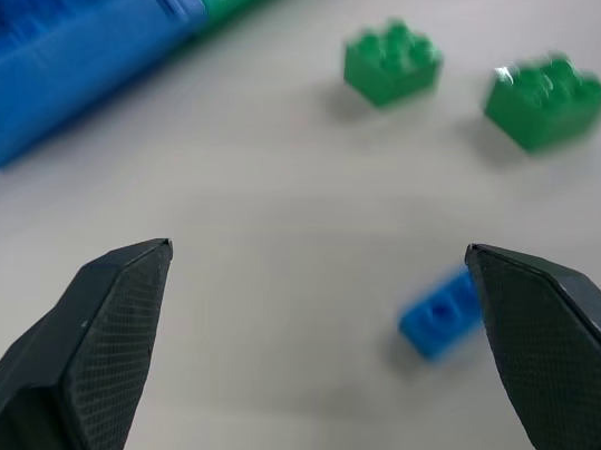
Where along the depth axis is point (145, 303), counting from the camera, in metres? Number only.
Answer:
0.083
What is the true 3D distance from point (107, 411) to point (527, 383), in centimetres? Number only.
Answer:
7.1
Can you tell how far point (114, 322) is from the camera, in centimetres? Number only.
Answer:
6.8
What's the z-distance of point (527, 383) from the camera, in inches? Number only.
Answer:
3.1
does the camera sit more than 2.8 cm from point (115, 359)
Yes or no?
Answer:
yes
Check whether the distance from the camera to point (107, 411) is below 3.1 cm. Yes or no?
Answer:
no
